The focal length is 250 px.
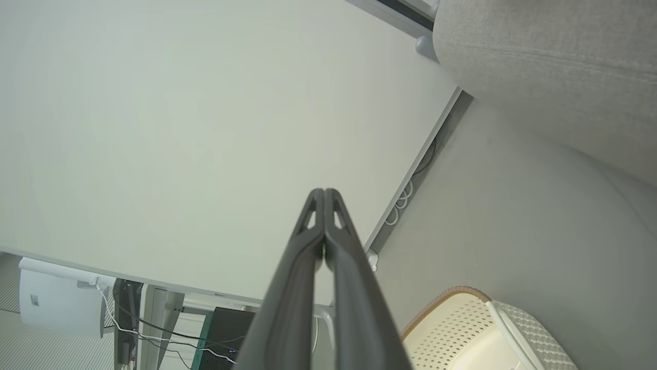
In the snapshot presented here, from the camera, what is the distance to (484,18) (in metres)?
0.246

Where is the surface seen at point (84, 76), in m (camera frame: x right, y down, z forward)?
(-0.544, -0.239, 0.537)

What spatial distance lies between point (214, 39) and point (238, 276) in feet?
2.348

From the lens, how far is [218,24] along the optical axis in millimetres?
529

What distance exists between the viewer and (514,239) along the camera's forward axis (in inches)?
19.27

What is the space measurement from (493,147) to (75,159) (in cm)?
104.7

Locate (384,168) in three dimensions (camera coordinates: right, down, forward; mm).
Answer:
(172, -42, 743)

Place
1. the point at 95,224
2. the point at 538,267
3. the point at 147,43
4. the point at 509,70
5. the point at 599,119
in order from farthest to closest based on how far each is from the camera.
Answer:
the point at 95,224 → the point at 147,43 → the point at 538,267 → the point at 509,70 → the point at 599,119

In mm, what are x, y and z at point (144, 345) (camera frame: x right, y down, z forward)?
(-774, 691, 1026)

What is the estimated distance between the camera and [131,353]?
1.051 meters

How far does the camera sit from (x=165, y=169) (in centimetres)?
65.8

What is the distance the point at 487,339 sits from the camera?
465 mm

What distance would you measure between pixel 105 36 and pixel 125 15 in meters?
0.065

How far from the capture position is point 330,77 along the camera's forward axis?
23.98 inches

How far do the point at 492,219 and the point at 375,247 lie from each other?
18.64 inches

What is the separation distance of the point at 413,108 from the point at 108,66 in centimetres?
73.4

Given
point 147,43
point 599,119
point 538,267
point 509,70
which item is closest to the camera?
point 599,119

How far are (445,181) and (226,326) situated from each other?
6.023ft

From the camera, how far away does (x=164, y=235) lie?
2.453 ft

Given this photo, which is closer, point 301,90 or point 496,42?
point 496,42

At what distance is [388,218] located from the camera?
36.25 inches

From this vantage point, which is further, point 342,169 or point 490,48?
point 342,169

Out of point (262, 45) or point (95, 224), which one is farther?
point (95, 224)
